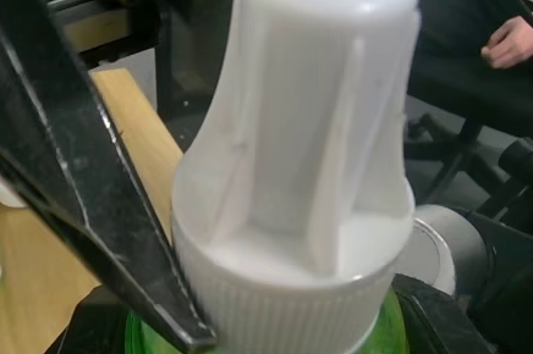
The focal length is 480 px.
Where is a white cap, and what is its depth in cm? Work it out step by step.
Location: (292, 202)
Edges: (182, 158), (402, 165)
Apparent size = √((402 - 182)² + (165 - 158)²) = 220 px
True size ≈ 2.6 cm
Distance from the camera = focal length · true size / apparent size = 480 · 2.6 / 220 = 5.7 cm
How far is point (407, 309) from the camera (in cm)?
7.3
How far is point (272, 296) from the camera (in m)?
0.052
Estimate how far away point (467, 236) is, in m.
0.308
